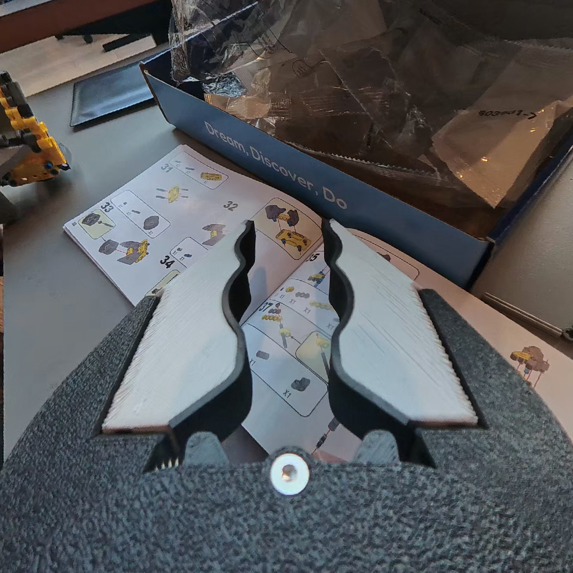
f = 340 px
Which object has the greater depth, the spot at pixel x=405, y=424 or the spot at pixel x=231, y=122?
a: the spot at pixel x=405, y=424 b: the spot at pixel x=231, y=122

b

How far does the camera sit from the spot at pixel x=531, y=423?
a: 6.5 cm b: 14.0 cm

a

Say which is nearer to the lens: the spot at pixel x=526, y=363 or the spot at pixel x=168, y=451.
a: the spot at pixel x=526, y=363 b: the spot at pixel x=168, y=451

b

